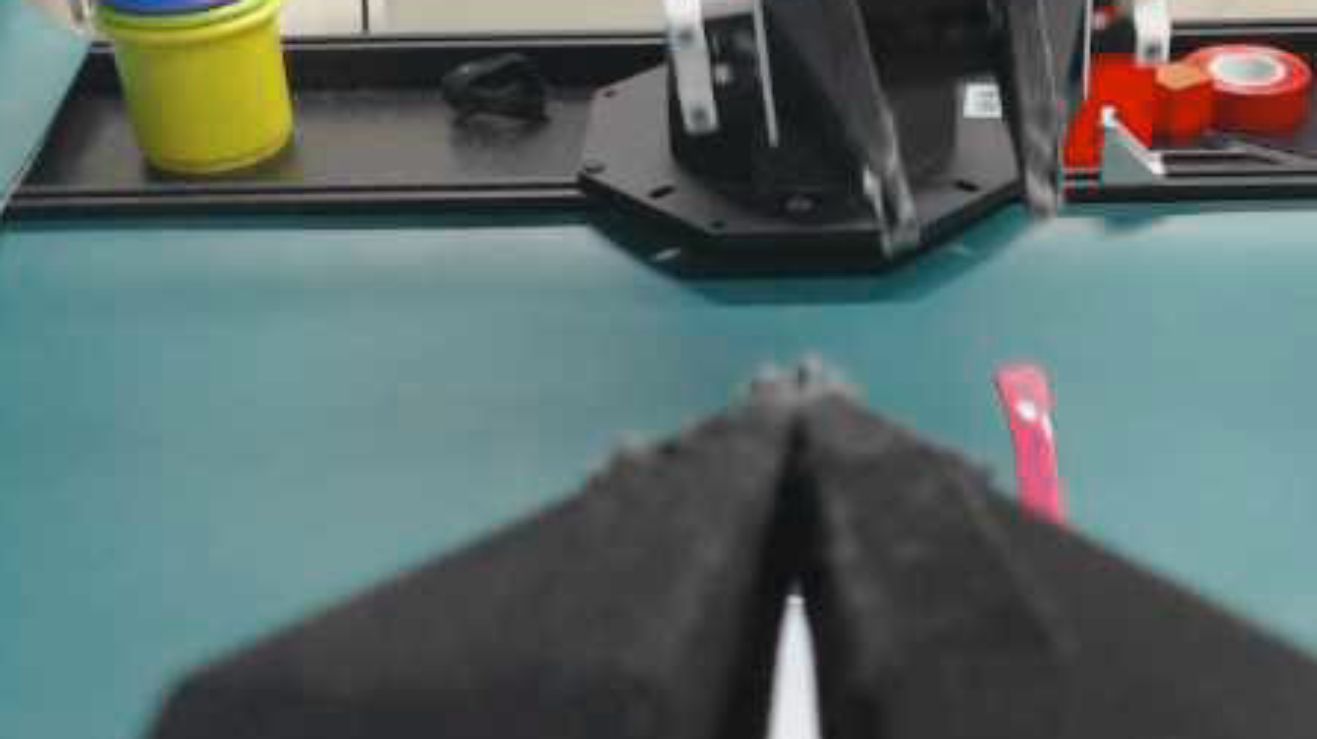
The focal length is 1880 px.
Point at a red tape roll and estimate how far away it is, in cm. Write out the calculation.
Pixel: (1238, 86)
Edge pixels: (1212, 91), (1309, 91)
Size in the image = 1309 - 1212 = 97 px
Real size ≈ 4.5 cm
Depth = focal length * real size / size in the image = 1880 * 4.5 / 97 = 87.2 cm
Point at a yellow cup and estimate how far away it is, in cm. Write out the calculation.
Pixel: (190, 72)
Edge pixels: (190, 14), (216, 171)
Size in the image = sqrt((216 - 190)^2 + (171 - 14)^2) = 159 px
Real size ≈ 7.3 cm
Depth = focal length * real size / size in the image = 1880 * 7.3 / 159 = 86.3 cm
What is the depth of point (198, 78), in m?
0.820
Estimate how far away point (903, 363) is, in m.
0.701
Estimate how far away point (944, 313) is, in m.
0.731
